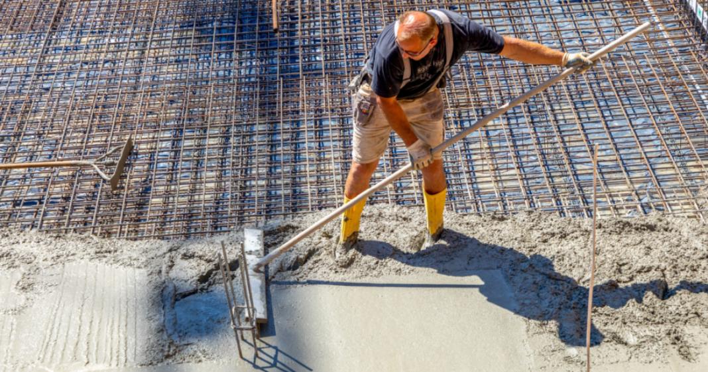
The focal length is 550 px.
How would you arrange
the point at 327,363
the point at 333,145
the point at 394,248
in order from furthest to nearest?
the point at 333,145 > the point at 394,248 > the point at 327,363

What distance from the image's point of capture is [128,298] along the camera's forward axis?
130 inches

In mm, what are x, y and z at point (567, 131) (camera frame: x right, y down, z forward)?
(1729, -440, 4430)

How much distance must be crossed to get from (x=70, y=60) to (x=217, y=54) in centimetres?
139

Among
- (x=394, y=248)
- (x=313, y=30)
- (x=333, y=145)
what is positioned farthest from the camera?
(x=313, y=30)

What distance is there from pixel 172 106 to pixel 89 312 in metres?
2.02

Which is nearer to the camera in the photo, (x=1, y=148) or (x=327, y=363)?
(x=327, y=363)

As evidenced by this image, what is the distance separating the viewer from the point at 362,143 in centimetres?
333

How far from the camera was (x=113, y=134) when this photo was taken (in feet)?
14.7

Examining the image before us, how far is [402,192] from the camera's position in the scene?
412 cm

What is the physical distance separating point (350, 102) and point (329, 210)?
45.6 inches

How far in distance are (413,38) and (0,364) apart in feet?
9.10

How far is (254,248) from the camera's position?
3561 millimetres

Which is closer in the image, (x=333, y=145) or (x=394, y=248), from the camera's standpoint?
(x=394, y=248)

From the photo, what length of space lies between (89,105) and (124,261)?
6.09 feet

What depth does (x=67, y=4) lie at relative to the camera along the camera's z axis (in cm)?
571

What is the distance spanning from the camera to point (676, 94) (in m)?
4.57

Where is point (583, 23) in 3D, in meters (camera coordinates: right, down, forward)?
(2.19, -1.55, 5.24)

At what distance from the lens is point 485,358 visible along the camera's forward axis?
9.89 feet

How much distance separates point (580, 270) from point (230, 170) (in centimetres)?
258

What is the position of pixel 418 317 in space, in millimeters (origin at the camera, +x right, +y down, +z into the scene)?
(380, 772, 3219)

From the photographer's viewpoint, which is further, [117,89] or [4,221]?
[117,89]

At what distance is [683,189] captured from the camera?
4012 mm
